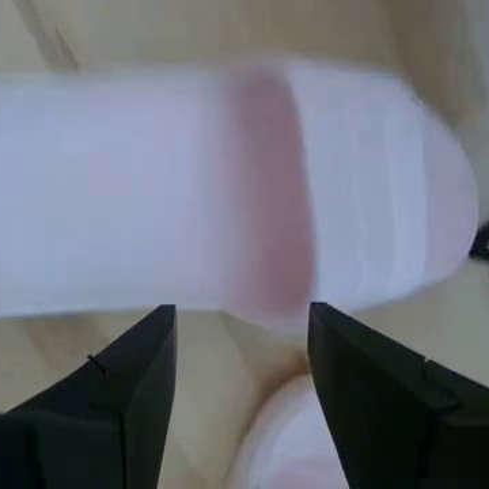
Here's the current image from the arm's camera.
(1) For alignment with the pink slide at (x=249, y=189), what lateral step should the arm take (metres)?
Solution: Right 0.012 metres.
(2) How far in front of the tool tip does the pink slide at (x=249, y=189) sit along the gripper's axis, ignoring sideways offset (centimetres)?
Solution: 9.6 centimetres.
